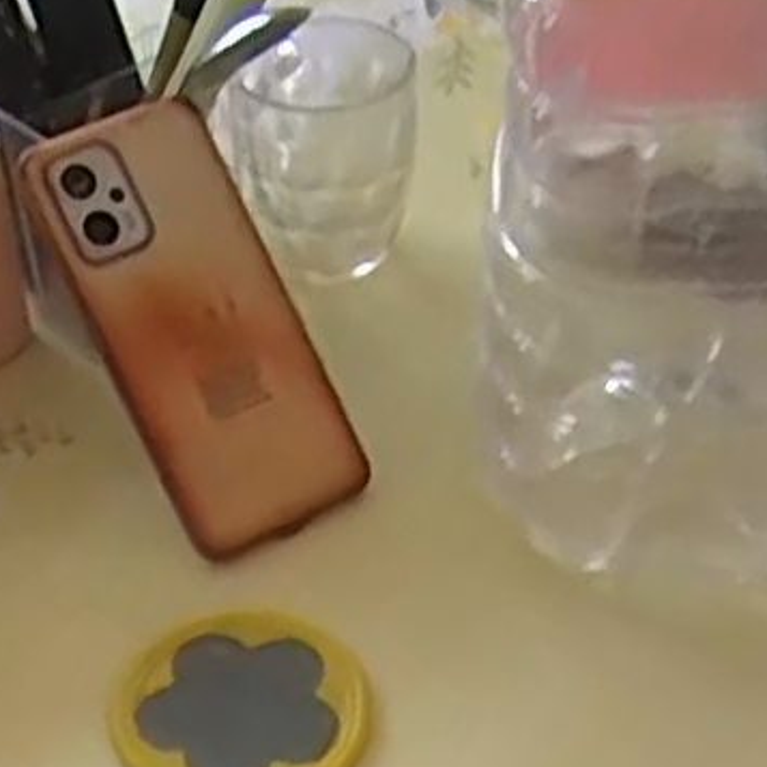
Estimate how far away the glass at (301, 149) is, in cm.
64.6
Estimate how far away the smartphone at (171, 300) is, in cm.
55.6
